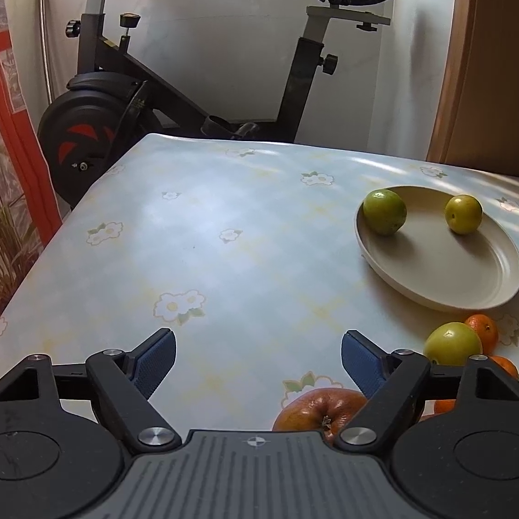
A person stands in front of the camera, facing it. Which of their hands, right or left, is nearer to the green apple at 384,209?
left

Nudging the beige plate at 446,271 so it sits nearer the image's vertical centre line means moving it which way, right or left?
left

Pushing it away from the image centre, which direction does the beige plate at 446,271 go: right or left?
right

